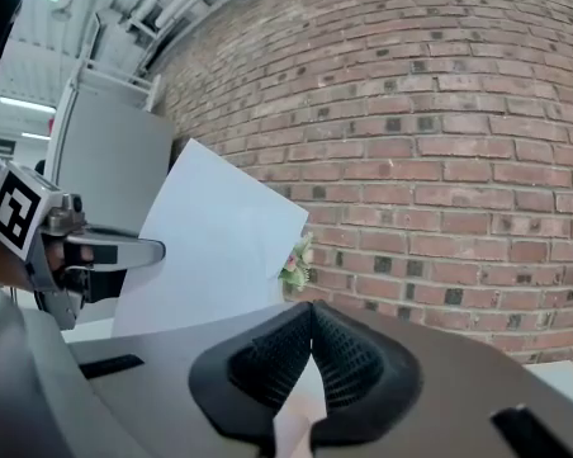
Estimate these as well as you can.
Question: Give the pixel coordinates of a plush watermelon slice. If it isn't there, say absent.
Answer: absent

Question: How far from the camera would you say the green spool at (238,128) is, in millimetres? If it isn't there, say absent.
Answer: absent

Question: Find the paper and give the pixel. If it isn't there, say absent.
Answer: (213,249)

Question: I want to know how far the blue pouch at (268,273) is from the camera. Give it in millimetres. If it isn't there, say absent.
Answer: absent

